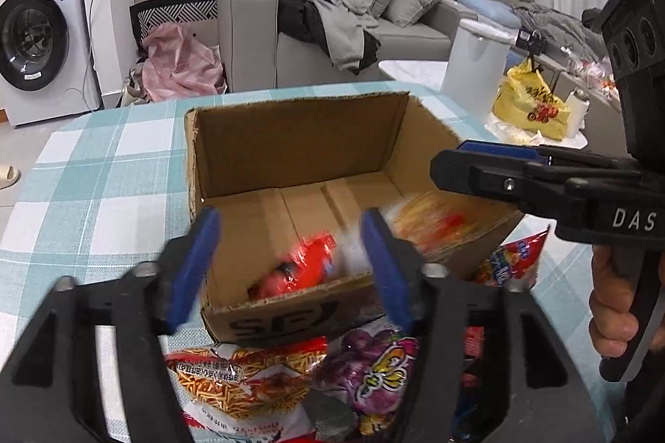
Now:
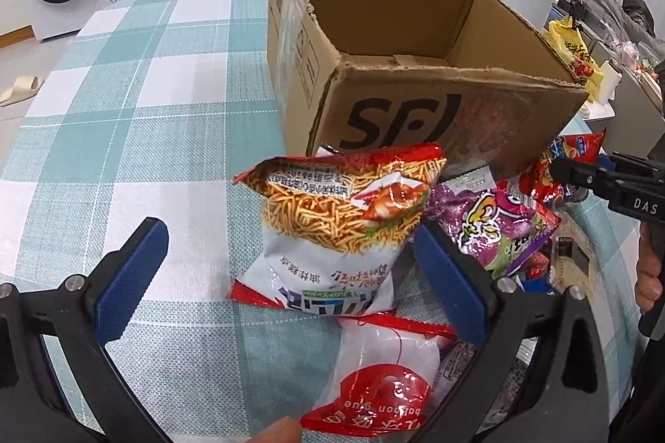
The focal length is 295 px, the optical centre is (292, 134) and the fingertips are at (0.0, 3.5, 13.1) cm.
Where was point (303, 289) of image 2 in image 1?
[218, 430]
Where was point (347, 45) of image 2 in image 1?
[273, 182]
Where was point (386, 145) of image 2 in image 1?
[275, 333]
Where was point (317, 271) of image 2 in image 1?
[224, 423]
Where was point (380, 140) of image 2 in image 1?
[268, 330]
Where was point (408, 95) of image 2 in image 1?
[278, 313]
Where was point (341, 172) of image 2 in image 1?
[232, 363]
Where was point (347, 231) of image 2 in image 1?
[235, 408]
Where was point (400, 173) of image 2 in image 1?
[283, 365]
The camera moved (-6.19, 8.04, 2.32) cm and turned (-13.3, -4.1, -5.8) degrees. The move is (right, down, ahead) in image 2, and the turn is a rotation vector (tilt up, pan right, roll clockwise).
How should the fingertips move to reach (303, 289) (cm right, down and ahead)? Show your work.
Same point in image 1: (218, 430)
Lens distortion: too large to triangulate
Depth by eye ≈ 13.6 cm
Right of the camera ≈ 0.6 cm
Down from the camera ≈ 7.9 cm
Offset = (right, down, depth) - fingertips = (0.6, 7.9, 13.6) - (0.0, 3.5, 13.1) = (0.6, 4.4, 0.5) cm
Between the fingers? no
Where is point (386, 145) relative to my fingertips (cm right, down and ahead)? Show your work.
Same point in image 1: (275, 333)
Lens distortion: too large to triangulate
Depth by eye ≈ 16.8 cm
Right of the camera ≈ 5.6 cm
Down from the camera ≈ 0.6 cm
Offset = (right, down, depth) - fingertips = (5.6, 0.6, 16.8) - (0.0, 3.5, 13.1) = (5.6, -2.9, 3.7) cm
Between the fingers? no
